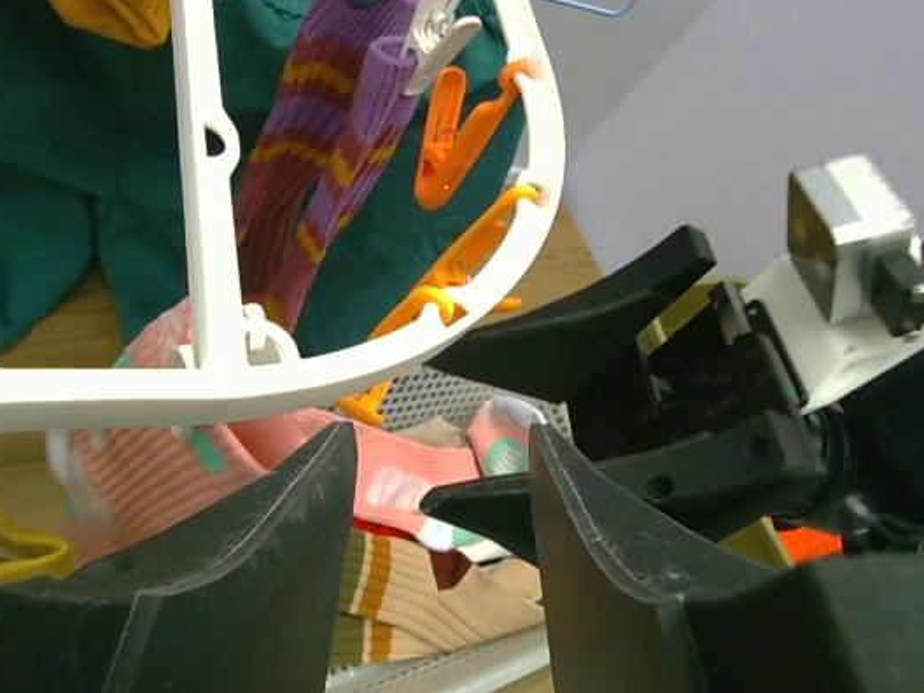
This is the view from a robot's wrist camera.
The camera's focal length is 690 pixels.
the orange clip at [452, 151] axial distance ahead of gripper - 0.161 m
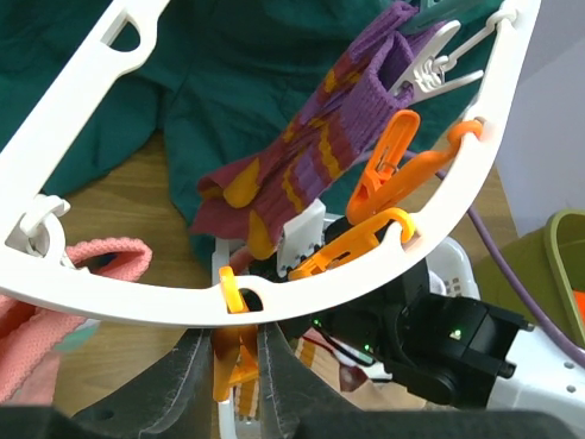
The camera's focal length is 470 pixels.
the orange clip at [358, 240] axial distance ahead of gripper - 0.046 m
